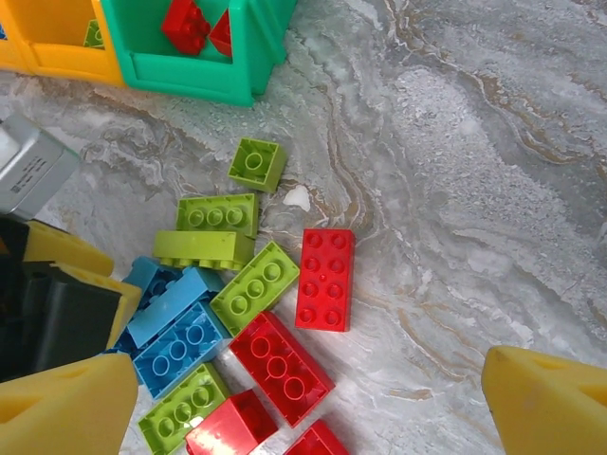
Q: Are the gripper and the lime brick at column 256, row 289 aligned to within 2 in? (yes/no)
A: no
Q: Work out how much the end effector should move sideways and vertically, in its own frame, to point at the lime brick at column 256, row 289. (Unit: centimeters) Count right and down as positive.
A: -3.4, 7.6
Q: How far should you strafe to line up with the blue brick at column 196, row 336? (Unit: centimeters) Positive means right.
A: -7.4
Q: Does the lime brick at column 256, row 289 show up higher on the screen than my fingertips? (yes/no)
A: yes
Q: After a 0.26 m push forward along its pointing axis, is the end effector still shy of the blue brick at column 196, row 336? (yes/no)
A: no
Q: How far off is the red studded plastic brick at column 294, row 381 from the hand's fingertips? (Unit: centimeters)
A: 14.3
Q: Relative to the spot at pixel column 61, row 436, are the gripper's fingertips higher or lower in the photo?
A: higher
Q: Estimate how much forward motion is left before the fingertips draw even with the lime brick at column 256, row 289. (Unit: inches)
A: 5.7
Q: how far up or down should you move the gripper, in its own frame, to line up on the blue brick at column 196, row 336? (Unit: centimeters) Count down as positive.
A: 10.2
